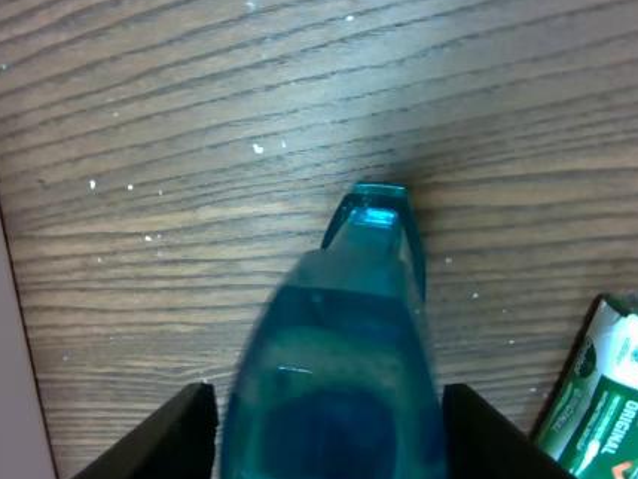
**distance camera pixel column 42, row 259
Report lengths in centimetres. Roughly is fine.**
It's roughly 22 centimetres from the lens.

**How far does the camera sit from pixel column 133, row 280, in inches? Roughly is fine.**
Close to 9 inches.

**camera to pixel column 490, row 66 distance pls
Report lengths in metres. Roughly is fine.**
0.18 metres, roughly.

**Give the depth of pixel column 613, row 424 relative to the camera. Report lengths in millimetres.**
Somewhere near 177 millimetres.

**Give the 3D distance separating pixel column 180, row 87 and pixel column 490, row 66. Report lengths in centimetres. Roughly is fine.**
About 12 centimetres apart.

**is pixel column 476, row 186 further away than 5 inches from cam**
Yes.

